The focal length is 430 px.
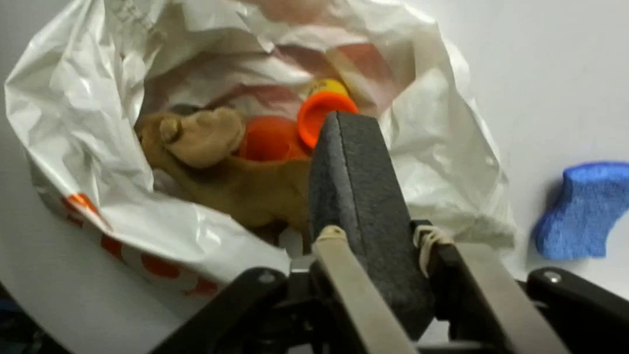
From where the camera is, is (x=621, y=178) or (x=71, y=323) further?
(x=71, y=323)

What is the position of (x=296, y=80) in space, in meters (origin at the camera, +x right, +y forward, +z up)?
(-0.016, 0.391, 0.088)

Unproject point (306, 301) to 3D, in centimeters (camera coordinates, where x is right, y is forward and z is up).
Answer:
(-0.2, 11.2, -3.3)

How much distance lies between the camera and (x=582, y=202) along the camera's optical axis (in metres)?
0.412

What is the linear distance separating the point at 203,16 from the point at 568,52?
300 millimetres

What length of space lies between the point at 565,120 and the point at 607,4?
9.8 cm

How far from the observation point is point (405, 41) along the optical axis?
36.6 centimetres

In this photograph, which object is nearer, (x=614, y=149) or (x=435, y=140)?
(x=435, y=140)

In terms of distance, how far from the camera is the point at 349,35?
1.208 feet

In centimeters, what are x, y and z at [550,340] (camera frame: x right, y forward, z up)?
(4.6, 8.5, -3.2)

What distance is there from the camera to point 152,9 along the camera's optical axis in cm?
36.2

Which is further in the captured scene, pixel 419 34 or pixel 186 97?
pixel 186 97

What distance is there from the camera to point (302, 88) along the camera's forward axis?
394 mm

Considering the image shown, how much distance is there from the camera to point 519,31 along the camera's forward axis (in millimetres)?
353

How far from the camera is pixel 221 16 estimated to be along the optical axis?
349mm

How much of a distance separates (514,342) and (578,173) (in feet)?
1.237

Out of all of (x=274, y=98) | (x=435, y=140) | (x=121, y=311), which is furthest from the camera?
(x=121, y=311)

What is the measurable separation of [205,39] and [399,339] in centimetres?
33.3

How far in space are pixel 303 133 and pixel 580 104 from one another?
24.5 centimetres

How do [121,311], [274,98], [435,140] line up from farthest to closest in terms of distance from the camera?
[121,311]
[274,98]
[435,140]

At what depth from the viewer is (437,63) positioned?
0.363 m

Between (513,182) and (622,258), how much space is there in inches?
6.67

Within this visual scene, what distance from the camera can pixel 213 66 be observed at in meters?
0.389
